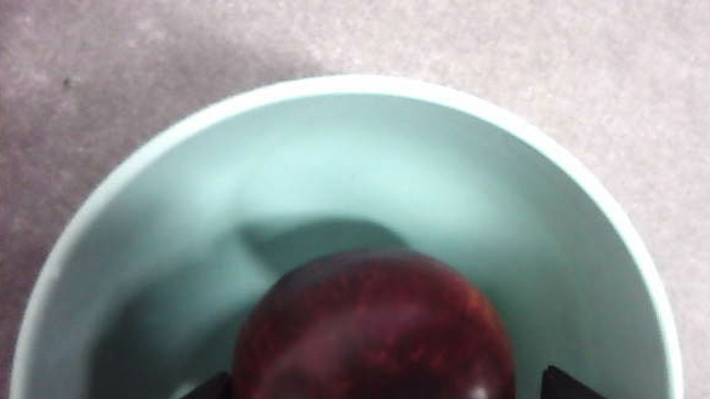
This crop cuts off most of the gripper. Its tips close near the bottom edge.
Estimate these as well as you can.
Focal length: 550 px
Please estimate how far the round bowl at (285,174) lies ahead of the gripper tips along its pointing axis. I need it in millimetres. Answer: Estimated 25 millimetres.
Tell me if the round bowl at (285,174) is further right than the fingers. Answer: no
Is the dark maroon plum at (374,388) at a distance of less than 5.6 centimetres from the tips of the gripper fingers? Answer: yes
